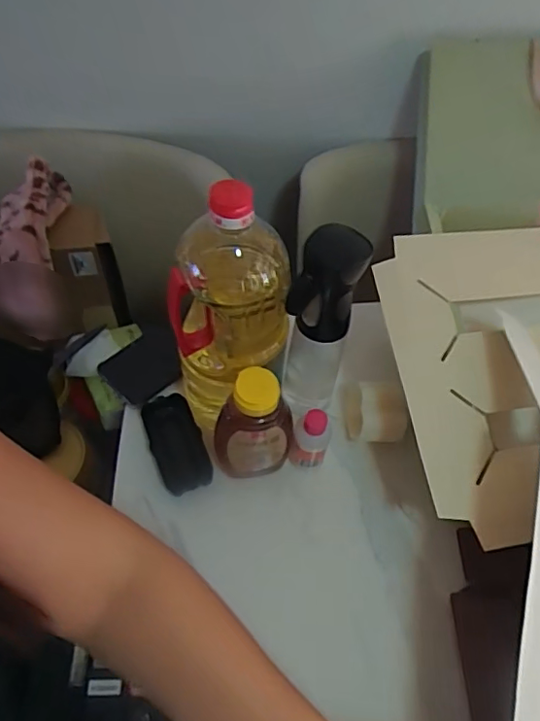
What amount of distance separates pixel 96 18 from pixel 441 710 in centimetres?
75.0

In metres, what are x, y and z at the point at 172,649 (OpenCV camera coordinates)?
(-0.065, 0.192, 0.362)

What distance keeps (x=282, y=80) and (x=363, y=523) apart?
1.610 feet

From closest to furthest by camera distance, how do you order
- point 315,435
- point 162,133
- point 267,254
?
1. point 267,254
2. point 315,435
3. point 162,133

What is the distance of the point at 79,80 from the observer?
0.70 m

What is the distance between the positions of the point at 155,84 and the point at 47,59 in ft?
0.48

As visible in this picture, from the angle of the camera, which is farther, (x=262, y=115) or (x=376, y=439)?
(x=262, y=115)

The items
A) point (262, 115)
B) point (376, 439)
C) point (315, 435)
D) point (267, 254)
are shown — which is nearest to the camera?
point (267, 254)

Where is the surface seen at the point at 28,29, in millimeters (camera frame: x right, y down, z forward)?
(-287, -393, 648)

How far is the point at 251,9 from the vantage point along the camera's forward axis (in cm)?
47.5

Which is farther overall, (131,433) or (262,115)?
(262,115)

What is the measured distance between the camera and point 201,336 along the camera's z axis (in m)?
0.54

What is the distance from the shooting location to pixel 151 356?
653 millimetres

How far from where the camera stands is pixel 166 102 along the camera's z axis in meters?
0.70

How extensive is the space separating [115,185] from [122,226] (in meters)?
0.06

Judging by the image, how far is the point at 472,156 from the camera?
0.79 m

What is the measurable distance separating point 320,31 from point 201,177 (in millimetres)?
320

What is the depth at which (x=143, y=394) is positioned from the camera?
634 mm

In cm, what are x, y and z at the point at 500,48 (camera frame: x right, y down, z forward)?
(27.7, -37.5, 65.5)

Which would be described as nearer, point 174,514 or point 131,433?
point 174,514

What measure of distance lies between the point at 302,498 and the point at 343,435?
0.09m

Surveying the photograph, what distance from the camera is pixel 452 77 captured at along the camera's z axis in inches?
27.38

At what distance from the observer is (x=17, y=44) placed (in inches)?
26.57
